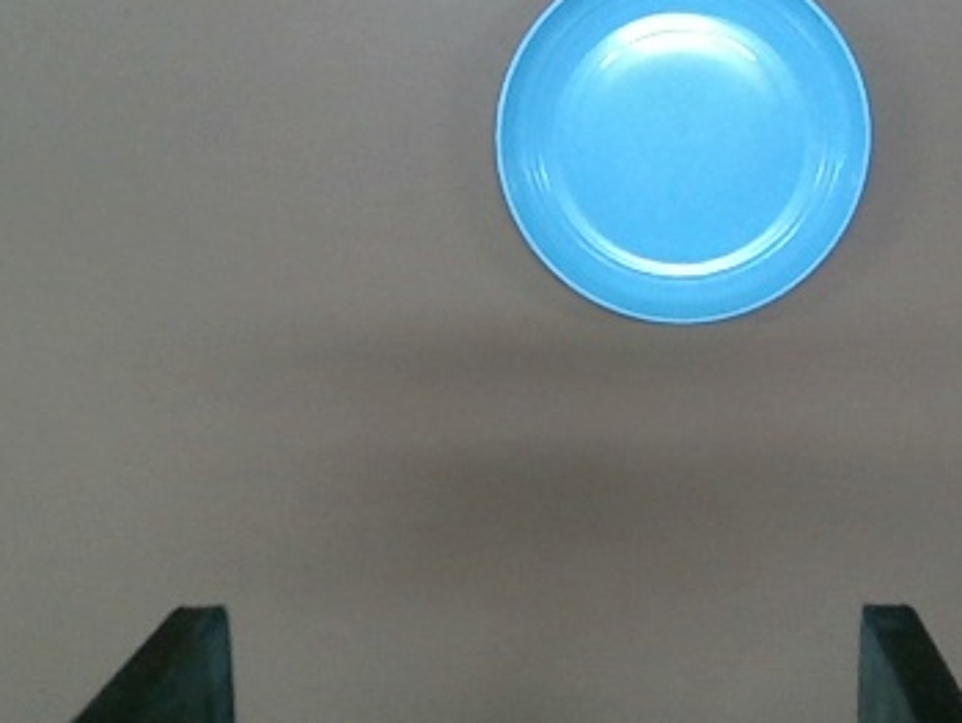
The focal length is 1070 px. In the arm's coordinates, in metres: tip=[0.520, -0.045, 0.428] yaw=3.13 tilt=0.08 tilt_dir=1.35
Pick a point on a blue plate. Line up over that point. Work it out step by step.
Blue plate: pixel (683, 111)
Where the gripper would land: (609, 214)
Offset right in the image ≈ 0.041 m
Offset up in the image ≈ 0.054 m
Image right, in the arm's axes = (cos(yaw), sin(yaw)) = (cos(3.13), sin(3.13)) = (-1.000, 0.012)
Image up, in the arm's axes = (-sin(yaw), cos(yaw)) = (-0.012, -1.000)
Move = offset right × image right + offset up × image up = 0.041 × (-1.000, 0.012) + 0.054 × (-0.012, -1.000) = (-0.042, -0.054) m
Target = tip + move = (0.520, -0.045) + (-0.042, -0.054) = (0.478, -0.099) m
Length of the move = √((-0.042)² + (-0.054)²) = 0.068 m
Lined up already (within 0.02 m)? 0.068 ≥ 0.02, so no
